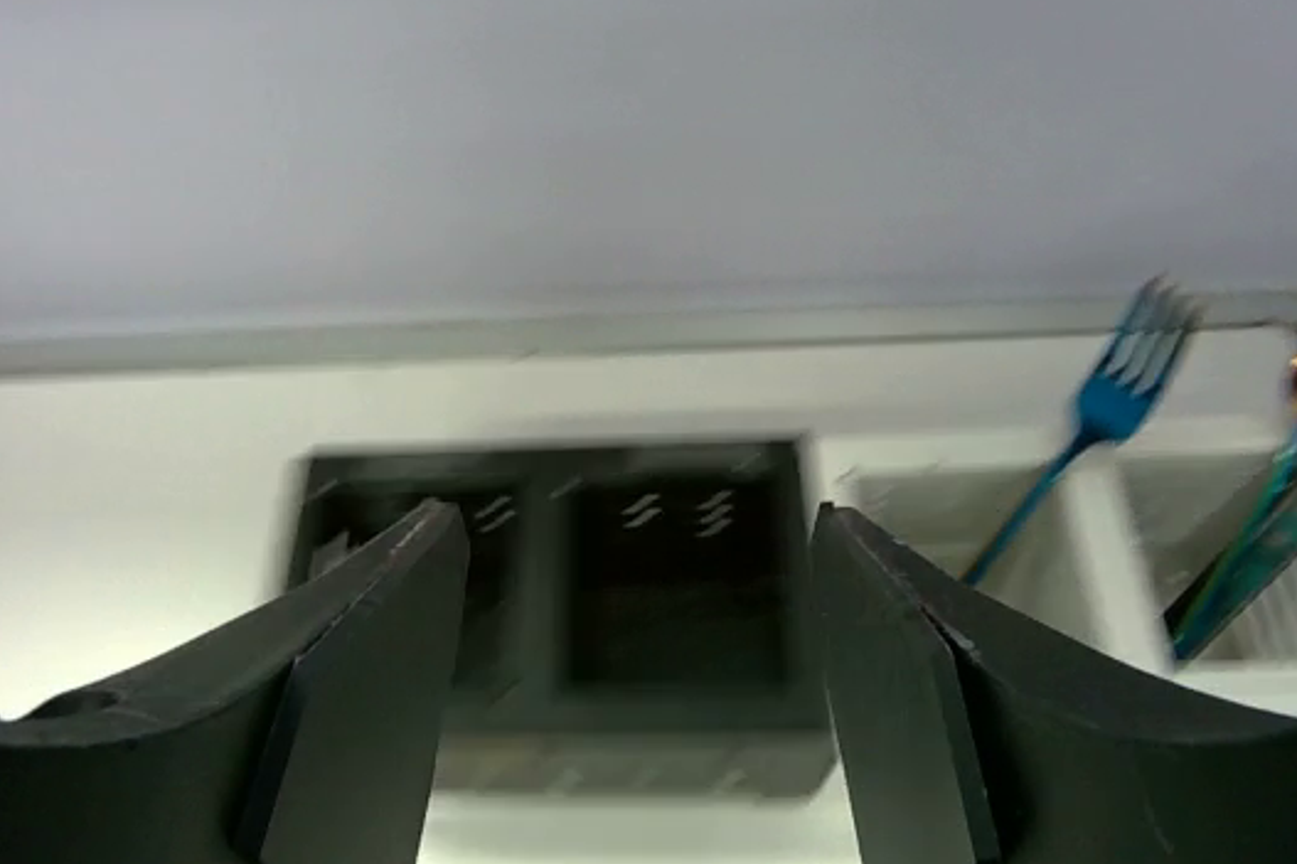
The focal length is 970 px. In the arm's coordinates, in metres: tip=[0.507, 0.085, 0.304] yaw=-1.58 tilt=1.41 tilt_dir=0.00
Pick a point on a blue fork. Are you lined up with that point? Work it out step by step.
Blue fork: pixel (1116, 400)
Spot straight below the gripper: (685, 822)
Offset right in the image ≈ 0.147 m
Offset up in the image ≈ 0.103 m
Image right, in the arm's axes = (cos(yaw), sin(yaw)) = (cos(-1.58), sin(-1.58)) = (-0.009, -1.000)
Image up, in the arm's axes = (-sin(yaw), cos(yaw)) = (1.000, -0.009)
Move = offset right · image right + offset up · image up = 0.147 · (-0.009, -1.000) + 0.103 · (1.000, -0.009) = (0.102, -0.148) m
New position = tip + move = (0.507, 0.085) + (0.102, -0.148) = (0.609, -0.063) m
Length of the move = √(0.102² + (-0.148)²) = 0.180 m
Lined up (within 0.02 m)? 0.180 ≥ 0.02, so no
